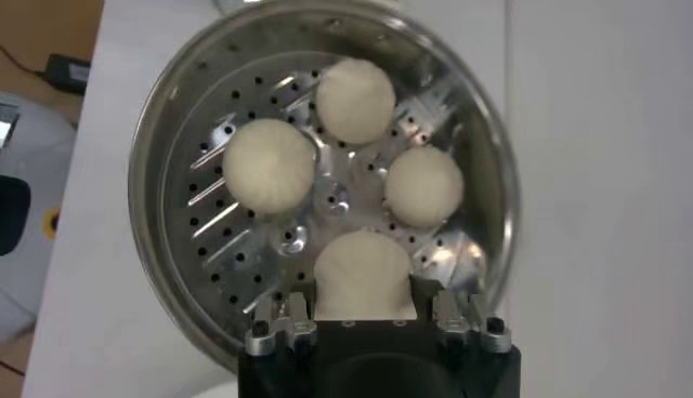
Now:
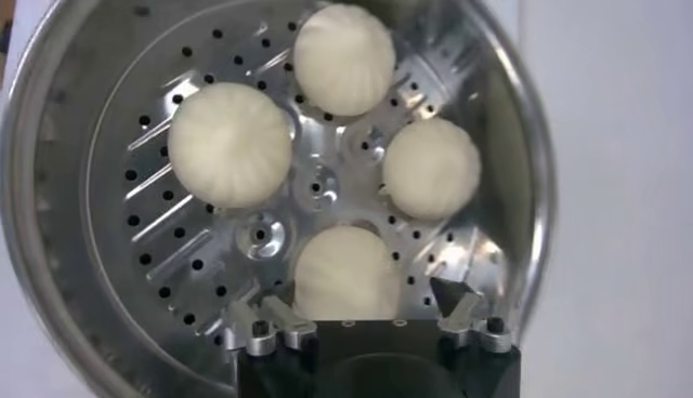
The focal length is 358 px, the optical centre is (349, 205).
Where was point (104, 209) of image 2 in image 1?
[173, 212]
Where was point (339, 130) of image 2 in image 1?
[350, 154]
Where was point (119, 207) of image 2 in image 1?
[184, 211]
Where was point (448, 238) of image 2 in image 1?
[438, 243]
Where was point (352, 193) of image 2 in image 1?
[361, 204]
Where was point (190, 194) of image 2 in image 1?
[236, 202]
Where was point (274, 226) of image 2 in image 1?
[299, 229]
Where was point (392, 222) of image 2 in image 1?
[393, 228]
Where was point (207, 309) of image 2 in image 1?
[247, 293]
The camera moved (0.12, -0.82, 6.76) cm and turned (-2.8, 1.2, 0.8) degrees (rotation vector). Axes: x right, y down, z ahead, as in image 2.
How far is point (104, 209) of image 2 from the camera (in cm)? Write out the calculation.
Match in image 1: (173, 212)
Lens distortion: small
With the camera's turn undone = (173, 212) rotated by (2.8, -1.2, -0.8) degrees = (164, 197)
Parallax in x = 164 - 104 = 60 px
Pixels from centre = 164 - 349 = -185 px
Depth = (focal length × move right - pixels from centre × move ahead) / parallax = (358 × 0.12 - (-185) × 6.76) / 60 = (42.96 - (-1250.6)) / 60 = 1293.56 / 60 = 21.6 cm
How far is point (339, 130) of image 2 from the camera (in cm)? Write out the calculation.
Match in image 1: (350, 154)
Lens distortion: small
With the camera's turn undone = (350, 154) rotated by (2.8, -1.2, -0.8) degrees = (342, 136)
Parallax in y = 136 - 130 = 6 px, too small to triangulate
Estimated depth ≈ 26.9 cm
